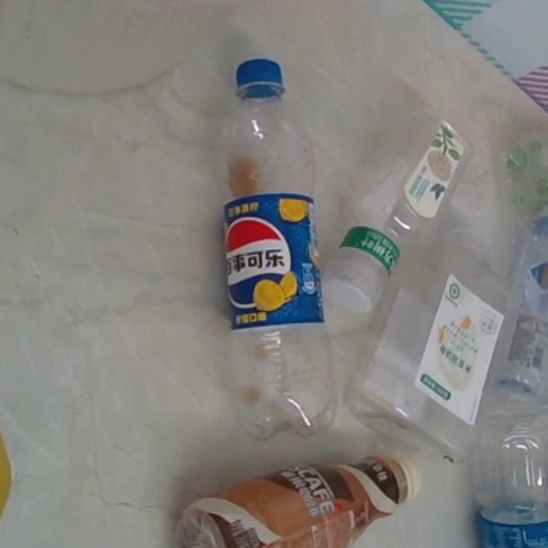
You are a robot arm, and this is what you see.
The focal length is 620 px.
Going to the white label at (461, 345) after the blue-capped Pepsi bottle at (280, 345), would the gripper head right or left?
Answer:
right
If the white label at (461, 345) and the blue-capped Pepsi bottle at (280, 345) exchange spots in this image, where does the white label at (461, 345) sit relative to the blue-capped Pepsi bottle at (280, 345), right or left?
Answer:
left
